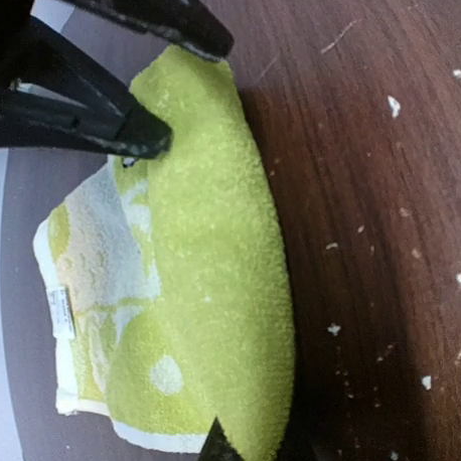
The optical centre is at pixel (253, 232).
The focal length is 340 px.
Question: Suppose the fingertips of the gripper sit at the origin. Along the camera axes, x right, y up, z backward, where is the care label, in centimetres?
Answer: (-12.2, 1.3, -9.0)

